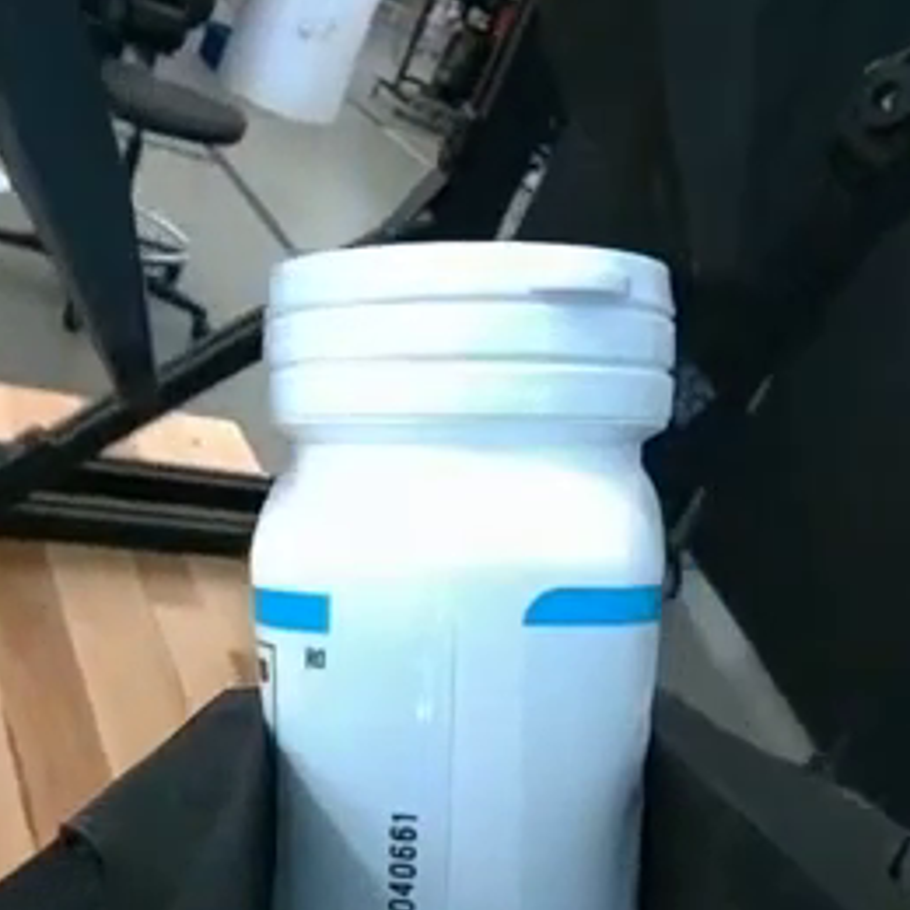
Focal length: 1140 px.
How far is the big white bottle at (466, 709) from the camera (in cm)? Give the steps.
Real span ≈ 3.2 cm
Edges: (265, 702), (650, 716)
Span in pixels = √((650 − 265)² + (716 − 702)²) = 385 px
Depth = focal length × real span ÷ span in pixels = 1140 × 3.2 ÷ 385 = 9.5 cm
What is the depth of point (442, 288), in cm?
8.8
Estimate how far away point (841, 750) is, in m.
2.558
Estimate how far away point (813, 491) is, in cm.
262.1
